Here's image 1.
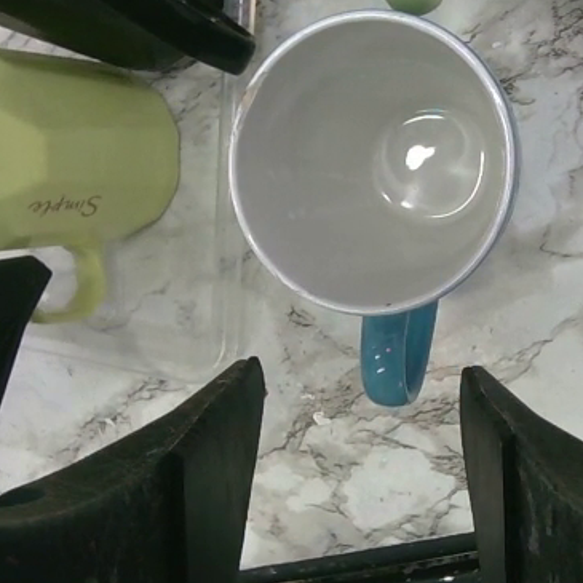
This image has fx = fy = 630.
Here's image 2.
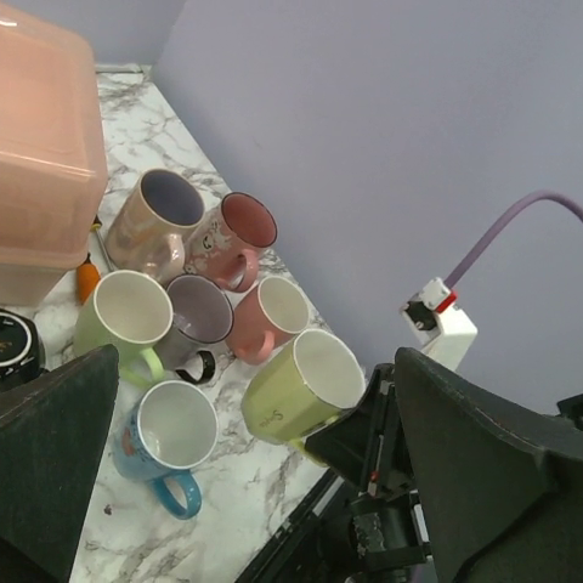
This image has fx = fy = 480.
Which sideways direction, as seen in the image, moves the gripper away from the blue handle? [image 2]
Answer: right
